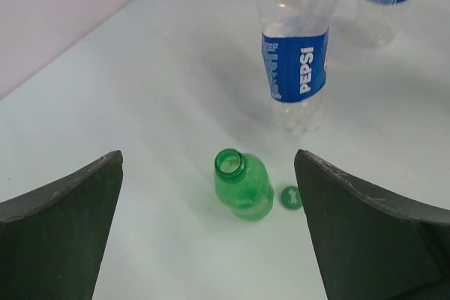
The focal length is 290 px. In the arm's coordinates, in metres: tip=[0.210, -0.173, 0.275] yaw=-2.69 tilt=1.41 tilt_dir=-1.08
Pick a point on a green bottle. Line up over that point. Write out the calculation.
Green bottle: at (244, 187)
Going straight down, the gripper lands at: (267, 235)
Error right in the picture: about -0.006 m
Error up in the picture: about 0.026 m
Picture right, in the arm's axes = (cos(yaw), sin(yaw)) = (cos(-2.69), sin(-2.69)) = (-0.900, -0.436)
Picture up, in the arm's axes = (-sin(yaw), cos(yaw)) = (0.436, -0.900)
Move = error right * picture right + error up * picture up = -0.006 * (-0.900, -0.436) + 0.026 * (0.436, -0.900) = (0.017, -0.021) m
Target = tip + move = (0.210, -0.173) + (0.017, -0.021) = (0.227, -0.194) m
Length of the move = sqrt(0.017^2 + (-0.021)^2) = 0.027 m
Lined up already (within 0.02 m)? 0.027 >= 0.02, so no
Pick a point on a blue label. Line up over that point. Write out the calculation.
Blue label: at (295, 60)
Going straight down, the gripper lands at: (267, 235)
Error right in the picture: about 0.060 m
Error up in the picture: about 0.130 m
Picture right, in the arm's axes = (cos(yaw), sin(yaw)) = (cos(-2.69), sin(-2.69)) = (-0.900, -0.436)
Picture up, in the arm's axes = (-sin(yaw), cos(yaw)) = (0.436, -0.900)
Move = error right * picture right + error up * picture up = 0.060 * (-0.900, -0.436) + 0.130 * (0.436, -0.900) = (0.003, -0.143) m
Target = tip + move = (0.210, -0.173) + (0.003, -0.143) = (0.213, -0.316) m
Length of the move = sqrt(0.003^2 + (-0.143)^2) = 0.143 m
Lined up already (within 0.02 m)? 0.143 >= 0.02, so no
